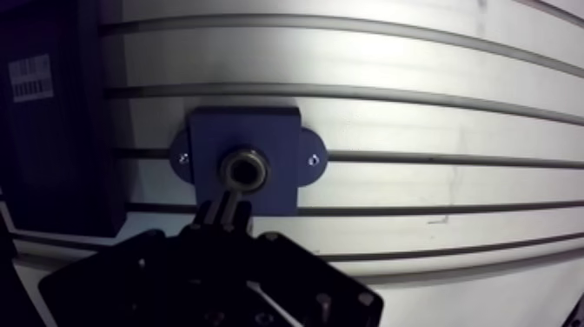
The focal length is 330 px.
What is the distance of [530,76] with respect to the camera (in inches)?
8.99

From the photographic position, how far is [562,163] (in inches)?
10.64

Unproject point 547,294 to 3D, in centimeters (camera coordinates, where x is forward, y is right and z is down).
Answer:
(33.7, 36.2, 17.0)

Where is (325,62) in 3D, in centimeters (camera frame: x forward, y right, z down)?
(22.4, 2.6, -7.7)

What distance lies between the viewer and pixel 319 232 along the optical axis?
283 mm

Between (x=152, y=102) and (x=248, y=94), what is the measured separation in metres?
0.07

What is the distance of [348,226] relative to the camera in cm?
28.2

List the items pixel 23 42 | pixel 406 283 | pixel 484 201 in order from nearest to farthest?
pixel 23 42 < pixel 484 201 < pixel 406 283

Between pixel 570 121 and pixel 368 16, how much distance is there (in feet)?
0.81

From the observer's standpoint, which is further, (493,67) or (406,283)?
(406,283)

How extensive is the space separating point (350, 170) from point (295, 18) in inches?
4.86

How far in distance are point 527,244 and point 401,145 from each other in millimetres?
224

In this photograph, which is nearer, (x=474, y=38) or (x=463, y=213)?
(x=474, y=38)

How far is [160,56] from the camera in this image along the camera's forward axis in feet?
0.71

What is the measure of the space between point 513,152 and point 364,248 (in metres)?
0.17

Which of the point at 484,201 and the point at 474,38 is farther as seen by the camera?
the point at 484,201

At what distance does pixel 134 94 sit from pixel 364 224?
0.22m

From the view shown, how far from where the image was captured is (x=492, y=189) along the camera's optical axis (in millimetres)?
273

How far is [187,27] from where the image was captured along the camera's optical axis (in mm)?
212

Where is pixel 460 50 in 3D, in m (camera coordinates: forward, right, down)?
(0.220, 0.133, -0.095)

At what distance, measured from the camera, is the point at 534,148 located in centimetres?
25.7

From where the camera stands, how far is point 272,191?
0.776 feet

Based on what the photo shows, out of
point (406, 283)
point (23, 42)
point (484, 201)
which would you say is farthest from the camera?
point (406, 283)
